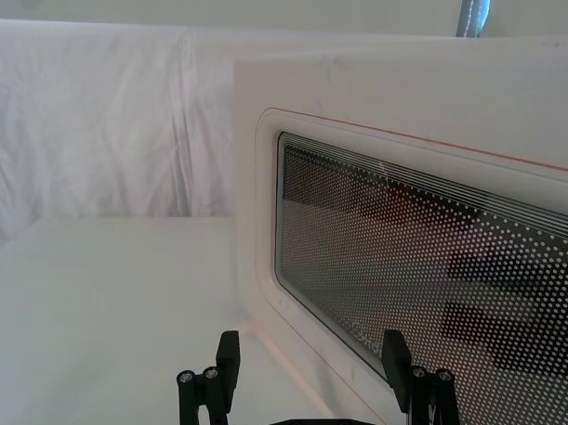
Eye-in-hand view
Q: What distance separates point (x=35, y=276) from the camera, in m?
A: About 0.456m
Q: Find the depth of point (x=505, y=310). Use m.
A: About 0.152m
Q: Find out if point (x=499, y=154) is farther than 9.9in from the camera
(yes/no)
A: No
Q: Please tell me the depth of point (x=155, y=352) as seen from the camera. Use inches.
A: About 13.5in
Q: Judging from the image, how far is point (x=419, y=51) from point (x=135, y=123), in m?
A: About 0.588m
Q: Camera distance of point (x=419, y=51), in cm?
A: About 15.2cm
